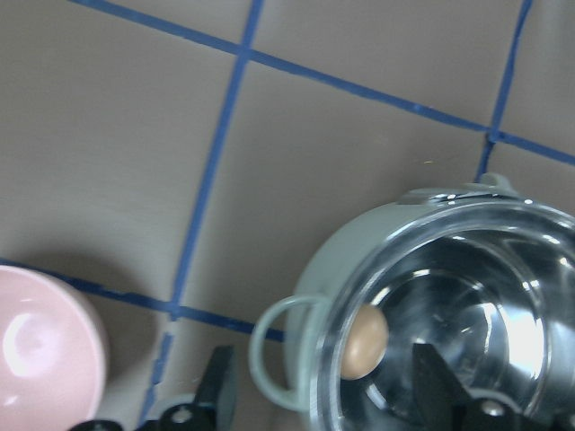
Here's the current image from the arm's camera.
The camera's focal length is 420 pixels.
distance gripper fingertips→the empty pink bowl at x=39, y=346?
Around 308mm, I'd say.
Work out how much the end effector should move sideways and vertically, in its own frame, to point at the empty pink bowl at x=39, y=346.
Move 229mm to the left and 75mm down.
